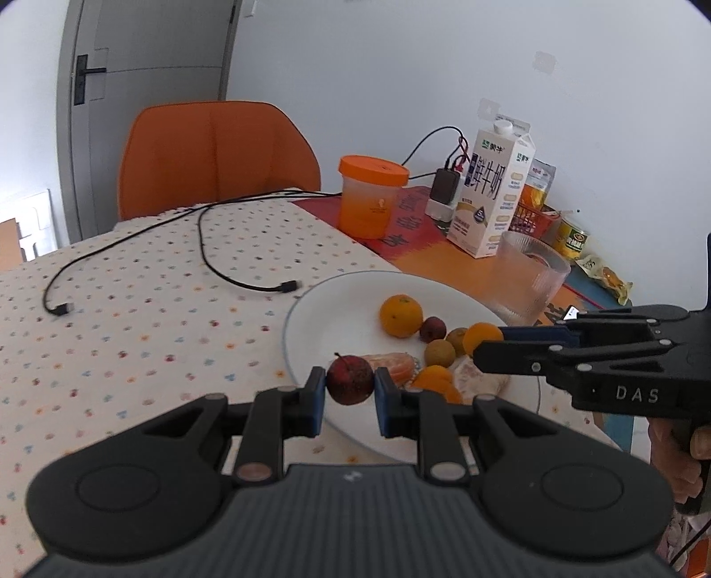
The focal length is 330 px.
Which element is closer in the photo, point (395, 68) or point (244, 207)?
point (244, 207)

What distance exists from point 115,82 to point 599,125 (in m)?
1.721

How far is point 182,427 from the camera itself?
8.0 centimetres

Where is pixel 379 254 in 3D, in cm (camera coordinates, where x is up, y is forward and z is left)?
(5.8, 44.2, -3.7)

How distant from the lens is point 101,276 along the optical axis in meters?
0.290

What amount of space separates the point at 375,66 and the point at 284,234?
2.437ft

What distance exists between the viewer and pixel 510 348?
0.507 ft

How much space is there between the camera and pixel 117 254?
1.075ft

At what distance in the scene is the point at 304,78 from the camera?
3.349 feet

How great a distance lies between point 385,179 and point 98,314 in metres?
0.373

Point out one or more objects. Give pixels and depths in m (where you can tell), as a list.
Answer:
- small dark red fruit [349, 385]: 0.137 m
- white plate [337, 311]: 0.281 m
- black cable [120, 242]

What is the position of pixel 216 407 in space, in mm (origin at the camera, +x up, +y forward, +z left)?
(-31, 86, 38)

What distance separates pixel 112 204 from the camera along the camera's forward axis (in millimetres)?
1238

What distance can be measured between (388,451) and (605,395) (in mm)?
115

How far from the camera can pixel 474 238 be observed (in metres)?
0.489

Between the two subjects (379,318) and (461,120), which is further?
(461,120)

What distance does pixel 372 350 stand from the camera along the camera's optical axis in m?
0.273
